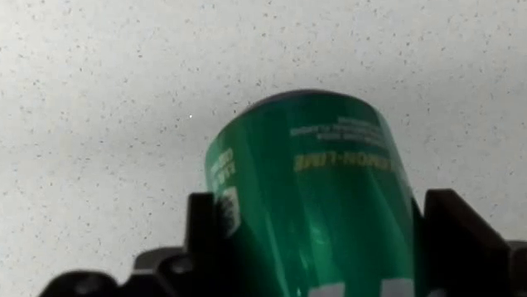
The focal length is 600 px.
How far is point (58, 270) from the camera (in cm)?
53.7
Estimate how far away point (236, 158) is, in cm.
15.9
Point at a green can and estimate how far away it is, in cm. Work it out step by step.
Pixel: (322, 240)
Opposite edges: (244, 267), (415, 208)
Size in pixels = sqrt((415 - 244)^2 + (267 - 208)^2) = 181 px
Actual size: about 4.5 cm
Distance from the camera = focal length * actual size / size in pixels = 600 * 4.5 / 181 = 14.9 cm
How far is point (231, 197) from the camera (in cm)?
15.6
